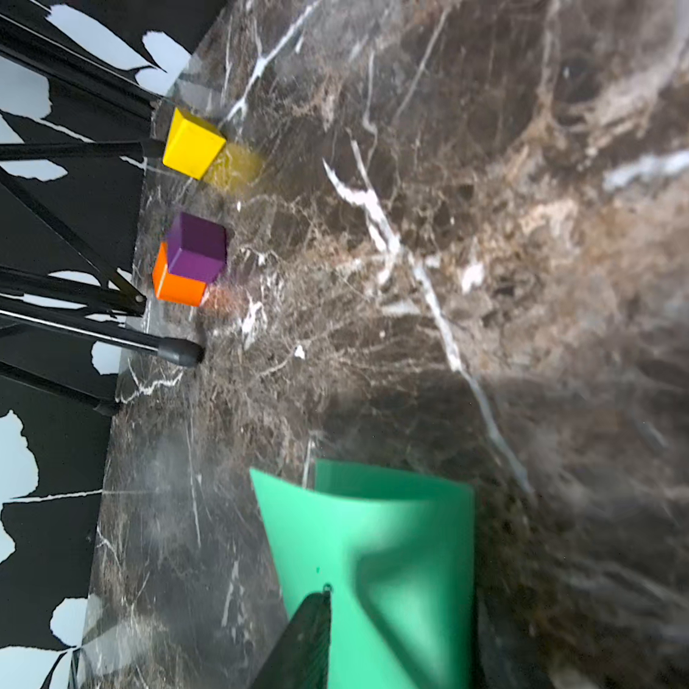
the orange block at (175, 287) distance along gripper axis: 22.1 centimeters
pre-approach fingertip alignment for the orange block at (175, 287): 15.6 centimeters to the left and 1.0 centimeters up
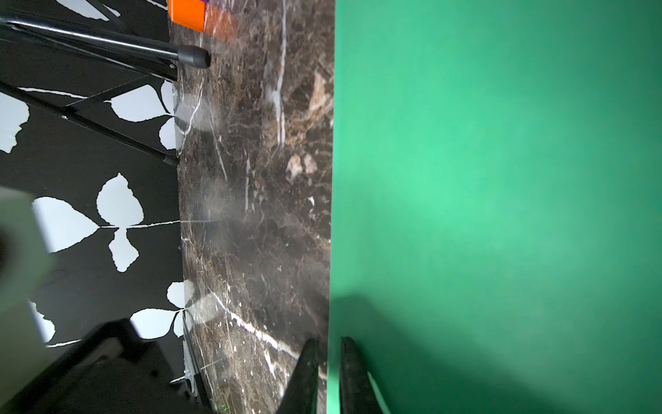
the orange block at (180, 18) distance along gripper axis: 22.2 centimeters
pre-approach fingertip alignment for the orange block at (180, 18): 14.7 centimeters to the left and 14.6 centimeters up
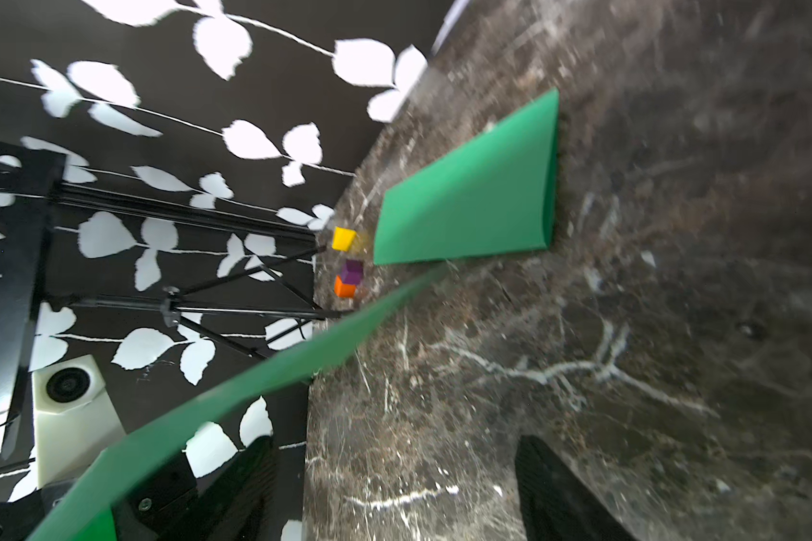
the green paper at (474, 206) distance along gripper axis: 22.2 centimeters
